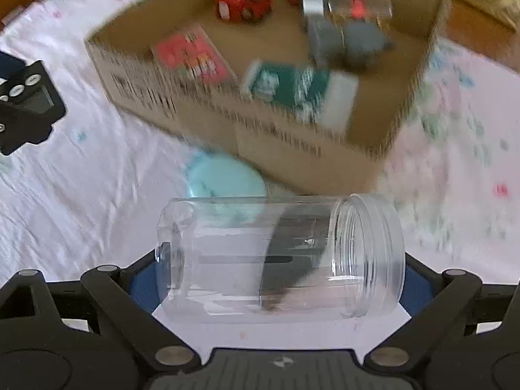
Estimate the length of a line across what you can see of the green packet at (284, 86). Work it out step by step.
Actual size ≈ 8.3 cm
Edge pixels: (245, 74), (352, 107)
Apparent size = √((352 - 245)² + (107 - 74)²) = 112 px
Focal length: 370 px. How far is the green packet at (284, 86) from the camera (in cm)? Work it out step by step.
Distance from the camera = focal length × actual size / apparent size = 370 × 8.3 / 112 = 27.4 cm
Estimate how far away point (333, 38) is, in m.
0.30
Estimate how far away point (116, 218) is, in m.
0.26
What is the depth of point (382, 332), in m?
0.22
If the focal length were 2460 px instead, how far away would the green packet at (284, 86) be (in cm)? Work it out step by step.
Distance from the camera = focal length × actual size / apparent size = 2460 × 8.3 / 112 = 182.3 cm
